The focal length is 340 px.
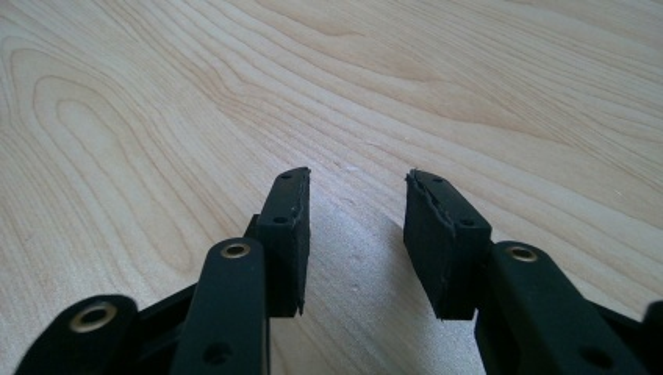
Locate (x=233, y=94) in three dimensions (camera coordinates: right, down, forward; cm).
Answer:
(-4.2, -4.0, 14.7)

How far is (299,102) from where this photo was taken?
0.14 metres

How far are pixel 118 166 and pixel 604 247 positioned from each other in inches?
6.65

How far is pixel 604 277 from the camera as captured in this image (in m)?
0.10

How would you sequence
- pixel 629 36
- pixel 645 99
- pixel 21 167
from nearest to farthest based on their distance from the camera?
pixel 21 167 < pixel 645 99 < pixel 629 36

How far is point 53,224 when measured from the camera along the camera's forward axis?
109 millimetres

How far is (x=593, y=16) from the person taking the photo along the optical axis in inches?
7.44

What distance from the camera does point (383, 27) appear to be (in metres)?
0.18

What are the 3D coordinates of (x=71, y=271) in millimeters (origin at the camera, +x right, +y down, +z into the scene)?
(-78, 25, 101)

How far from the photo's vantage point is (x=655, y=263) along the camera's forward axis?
10.6 centimetres

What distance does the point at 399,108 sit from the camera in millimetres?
144

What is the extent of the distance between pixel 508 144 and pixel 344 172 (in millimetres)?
67

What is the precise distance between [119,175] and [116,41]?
87 mm

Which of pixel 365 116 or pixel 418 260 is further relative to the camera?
pixel 365 116

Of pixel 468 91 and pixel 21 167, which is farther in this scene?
pixel 468 91

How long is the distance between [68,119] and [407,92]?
0.14 metres

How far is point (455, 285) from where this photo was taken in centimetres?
7.3

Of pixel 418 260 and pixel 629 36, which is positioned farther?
pixel 629 36

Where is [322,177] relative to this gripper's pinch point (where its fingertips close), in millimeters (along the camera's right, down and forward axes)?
(-12, -10, 10)

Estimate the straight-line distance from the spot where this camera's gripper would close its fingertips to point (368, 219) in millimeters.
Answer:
6

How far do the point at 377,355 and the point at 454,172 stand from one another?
7.0 cm

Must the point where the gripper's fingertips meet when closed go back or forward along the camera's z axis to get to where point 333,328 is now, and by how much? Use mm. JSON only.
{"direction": "back", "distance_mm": 19}

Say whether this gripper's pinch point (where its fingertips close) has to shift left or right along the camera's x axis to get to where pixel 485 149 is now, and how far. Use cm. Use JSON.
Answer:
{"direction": "right", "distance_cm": 5.1}

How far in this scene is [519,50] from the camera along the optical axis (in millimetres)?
169

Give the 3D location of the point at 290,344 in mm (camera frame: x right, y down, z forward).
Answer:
(-11, 42, 91)

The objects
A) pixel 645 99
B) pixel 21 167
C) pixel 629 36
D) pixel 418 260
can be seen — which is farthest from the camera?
pixel 629 36
